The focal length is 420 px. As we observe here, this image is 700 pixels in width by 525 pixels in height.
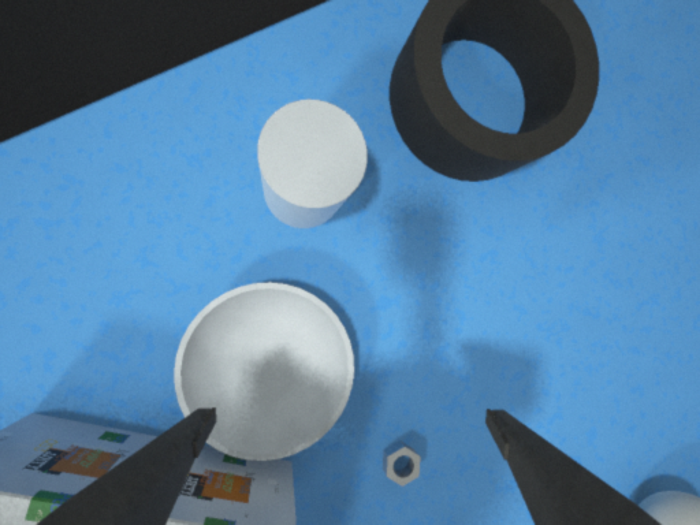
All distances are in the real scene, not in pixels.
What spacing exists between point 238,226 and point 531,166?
0.616 feet

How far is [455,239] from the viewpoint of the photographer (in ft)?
0.857

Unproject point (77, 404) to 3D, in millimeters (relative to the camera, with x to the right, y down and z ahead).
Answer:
(-144, 75, 222)

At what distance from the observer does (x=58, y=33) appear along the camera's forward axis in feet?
2.039

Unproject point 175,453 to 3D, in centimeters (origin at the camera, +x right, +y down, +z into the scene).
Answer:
(-4.7, 5.1, 11.4)

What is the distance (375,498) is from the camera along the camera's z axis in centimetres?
24.7

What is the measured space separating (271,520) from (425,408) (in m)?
0.112

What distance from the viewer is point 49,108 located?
0.771 meters

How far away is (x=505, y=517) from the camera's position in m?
0.260

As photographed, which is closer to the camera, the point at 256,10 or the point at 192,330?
the point at 192,330

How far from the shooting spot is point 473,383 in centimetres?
26.0

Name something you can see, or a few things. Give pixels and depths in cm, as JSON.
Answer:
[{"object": "nut", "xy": [408, 469], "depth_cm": 24.6}, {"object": "bowl", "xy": [265, 369], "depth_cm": 23.5}, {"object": "cylinder", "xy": [309, 162], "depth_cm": 17.4}]

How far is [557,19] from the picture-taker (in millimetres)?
226

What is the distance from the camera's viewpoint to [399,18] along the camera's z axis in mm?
260

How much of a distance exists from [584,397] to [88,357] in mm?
297

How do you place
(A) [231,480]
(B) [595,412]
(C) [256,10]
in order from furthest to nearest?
(C) [256,10] > (B) [595,412] > (A) [231,480]

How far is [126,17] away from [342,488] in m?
0.746

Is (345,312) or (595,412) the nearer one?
(345,312)
